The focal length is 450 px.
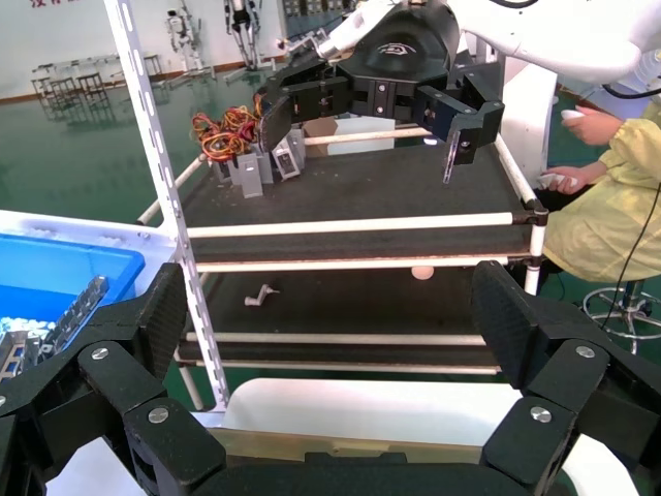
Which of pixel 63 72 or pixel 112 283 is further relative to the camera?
pixel 63 72

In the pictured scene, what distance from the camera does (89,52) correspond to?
519.3cm

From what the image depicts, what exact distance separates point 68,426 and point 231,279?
157.0 centimetres

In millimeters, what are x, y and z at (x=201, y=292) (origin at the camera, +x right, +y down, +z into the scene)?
(-206, 72, 707)

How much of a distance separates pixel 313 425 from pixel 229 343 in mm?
667

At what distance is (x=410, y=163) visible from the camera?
5.032 ft

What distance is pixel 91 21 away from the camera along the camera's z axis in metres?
5.019

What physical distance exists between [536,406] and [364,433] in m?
0.738

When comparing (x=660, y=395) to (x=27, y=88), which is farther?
(x=27, y=88)

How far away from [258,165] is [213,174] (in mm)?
320

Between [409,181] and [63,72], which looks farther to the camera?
[63,72]

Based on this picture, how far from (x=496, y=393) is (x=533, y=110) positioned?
1.400 meters

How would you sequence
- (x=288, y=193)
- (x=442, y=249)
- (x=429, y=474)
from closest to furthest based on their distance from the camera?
(x=429, y=474) < (x=442, y=249) < (x=288, y=193)

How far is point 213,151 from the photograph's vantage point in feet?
4.698

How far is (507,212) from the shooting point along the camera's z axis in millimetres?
1138

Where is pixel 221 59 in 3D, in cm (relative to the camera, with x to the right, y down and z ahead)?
(-134.5, -232.1, 546.4)

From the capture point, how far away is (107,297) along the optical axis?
0.481 meters

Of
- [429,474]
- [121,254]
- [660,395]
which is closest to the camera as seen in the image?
[429,474]

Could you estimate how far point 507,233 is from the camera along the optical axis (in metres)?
1.107

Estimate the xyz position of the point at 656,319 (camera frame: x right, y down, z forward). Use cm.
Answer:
(147.1, 32.6, 211.3)

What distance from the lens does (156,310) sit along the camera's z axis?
4.89 inches

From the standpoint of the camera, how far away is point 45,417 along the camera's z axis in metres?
0.090

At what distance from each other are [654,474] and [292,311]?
1.432 meters
